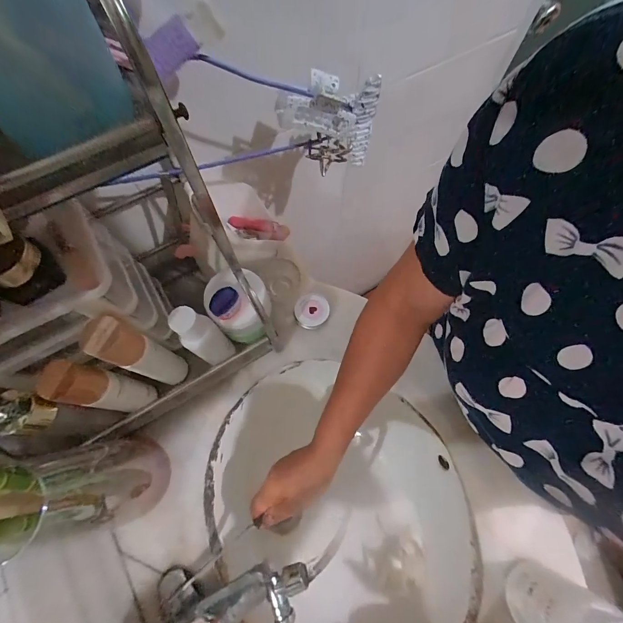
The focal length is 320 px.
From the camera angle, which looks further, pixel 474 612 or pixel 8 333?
pixel 474 612

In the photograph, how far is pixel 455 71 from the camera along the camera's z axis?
584 millimetres

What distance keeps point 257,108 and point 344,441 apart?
1.307 ft

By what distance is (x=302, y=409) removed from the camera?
776mm

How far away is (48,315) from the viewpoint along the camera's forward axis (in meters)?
0.283

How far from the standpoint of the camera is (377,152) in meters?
0.716

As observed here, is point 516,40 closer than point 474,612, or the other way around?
point 474,612

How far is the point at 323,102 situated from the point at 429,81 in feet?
1.221

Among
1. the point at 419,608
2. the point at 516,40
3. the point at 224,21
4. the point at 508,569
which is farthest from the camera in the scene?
the point at 516,40

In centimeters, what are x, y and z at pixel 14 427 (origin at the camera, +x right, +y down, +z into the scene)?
(-29.6, 11.5, 31.6)

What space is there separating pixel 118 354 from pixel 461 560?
0.520 meters

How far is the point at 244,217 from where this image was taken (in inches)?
19.23

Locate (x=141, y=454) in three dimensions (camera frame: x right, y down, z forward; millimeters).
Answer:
(-218, 182, 406)

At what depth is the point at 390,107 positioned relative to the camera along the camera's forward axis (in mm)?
566

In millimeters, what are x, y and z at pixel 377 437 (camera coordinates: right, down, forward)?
(118, 224, 565)

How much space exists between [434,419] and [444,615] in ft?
0.826

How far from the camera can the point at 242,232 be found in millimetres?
458

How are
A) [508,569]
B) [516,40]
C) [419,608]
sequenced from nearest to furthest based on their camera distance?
1. [508,569]
2. [419,608]
3. [516,40]

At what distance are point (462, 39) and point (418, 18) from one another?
146mm

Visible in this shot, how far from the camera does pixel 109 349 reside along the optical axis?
303 millimetres

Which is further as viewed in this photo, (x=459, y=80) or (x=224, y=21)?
(x=459, y=80)

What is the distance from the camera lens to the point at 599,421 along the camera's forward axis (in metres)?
0.230

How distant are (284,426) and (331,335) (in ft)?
1.188
